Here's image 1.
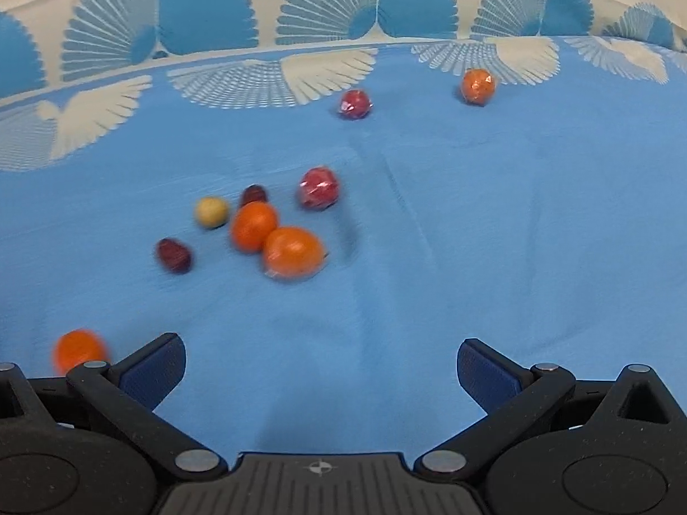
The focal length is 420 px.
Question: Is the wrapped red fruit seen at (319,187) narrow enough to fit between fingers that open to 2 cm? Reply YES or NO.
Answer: NO

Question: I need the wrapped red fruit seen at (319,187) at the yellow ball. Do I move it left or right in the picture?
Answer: left

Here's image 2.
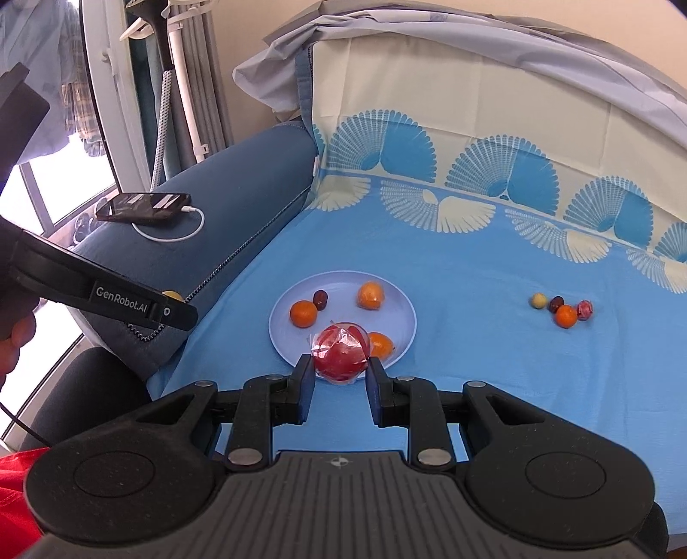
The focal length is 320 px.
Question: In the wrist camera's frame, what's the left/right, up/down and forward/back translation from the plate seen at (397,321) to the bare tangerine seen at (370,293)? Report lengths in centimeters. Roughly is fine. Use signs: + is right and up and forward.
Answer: -4, 4, 1

